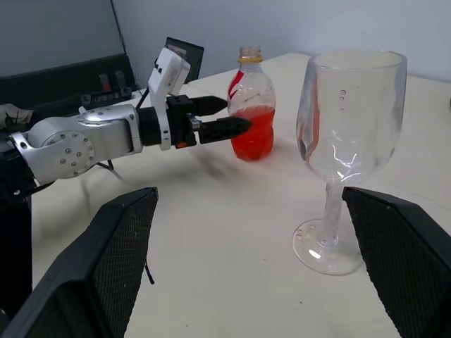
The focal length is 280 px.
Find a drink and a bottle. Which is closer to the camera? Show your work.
Drink: pixel (252, 146), depth ≈ 38.9 cm
Bottle: pixel (251, 98), depth ≈ 35.1 cm
Comparison: 35.1 < 38.9
Answer: bottle
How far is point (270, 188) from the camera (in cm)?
35.3
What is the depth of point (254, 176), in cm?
37.7
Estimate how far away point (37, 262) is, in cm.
29.6
